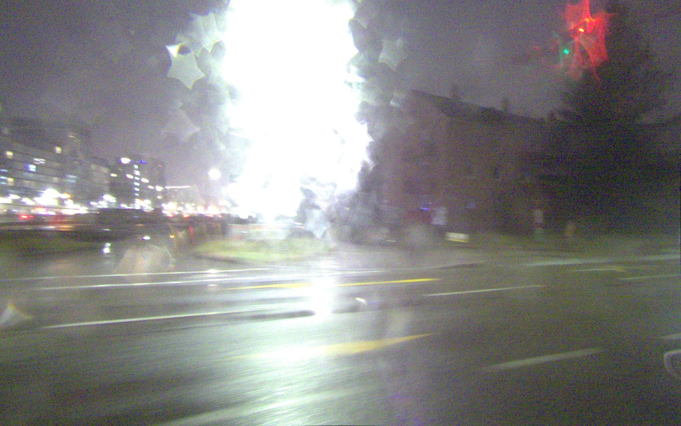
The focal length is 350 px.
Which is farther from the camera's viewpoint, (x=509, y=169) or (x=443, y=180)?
(x=509, y=169)

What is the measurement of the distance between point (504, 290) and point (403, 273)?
8.68 feet

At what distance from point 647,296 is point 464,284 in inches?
135

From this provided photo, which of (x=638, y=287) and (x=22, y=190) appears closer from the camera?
(x=638, y=287)

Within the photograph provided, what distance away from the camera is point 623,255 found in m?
14.3

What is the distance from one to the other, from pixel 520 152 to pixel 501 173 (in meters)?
2.92

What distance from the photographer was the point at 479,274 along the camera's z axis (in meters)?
9.16

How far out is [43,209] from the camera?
20917 millimetres

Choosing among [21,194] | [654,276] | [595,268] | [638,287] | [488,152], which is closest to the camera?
[638,287]

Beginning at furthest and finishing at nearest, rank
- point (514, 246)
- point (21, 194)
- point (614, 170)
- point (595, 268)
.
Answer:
1. point (21, 194)
2. point (614, 170)
3. point (514, 246)
4. point (595, 268)

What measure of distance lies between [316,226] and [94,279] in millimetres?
33565

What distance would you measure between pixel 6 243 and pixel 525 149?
3646 centimetres

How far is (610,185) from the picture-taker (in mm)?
25669

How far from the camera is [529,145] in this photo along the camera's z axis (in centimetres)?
3440

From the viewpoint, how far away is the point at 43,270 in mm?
9522

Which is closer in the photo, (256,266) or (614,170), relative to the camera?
(256,266)

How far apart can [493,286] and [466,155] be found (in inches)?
951

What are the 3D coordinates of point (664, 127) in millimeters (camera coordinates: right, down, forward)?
(23702, -6273, 25787)

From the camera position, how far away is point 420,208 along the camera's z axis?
31.5 meters

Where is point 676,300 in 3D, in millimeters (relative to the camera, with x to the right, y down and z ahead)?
(6342, 1550, 6646)

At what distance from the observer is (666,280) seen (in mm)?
8792

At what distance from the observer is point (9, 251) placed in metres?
13.7

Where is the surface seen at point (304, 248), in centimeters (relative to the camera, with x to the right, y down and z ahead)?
(-154, 126, 1399)
